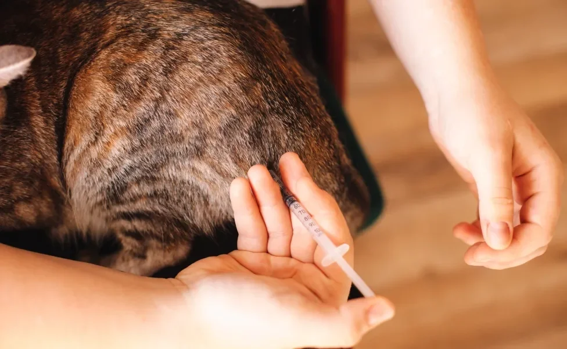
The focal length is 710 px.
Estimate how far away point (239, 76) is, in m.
0.50
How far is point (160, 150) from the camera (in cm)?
51.2
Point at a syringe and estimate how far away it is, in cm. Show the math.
Pixel: (323, 239)
Endpoints: (269, 172), (370, 296)
Apparent size = sqrt((370 - 269)^2 + (296 - 172)^2) = 160 px
Actual size: about 10.5 cm
Distance = focal length * actual size / apparent size = 710 * 10.5 / 160 = 46.6 cm
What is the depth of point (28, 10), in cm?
55.8
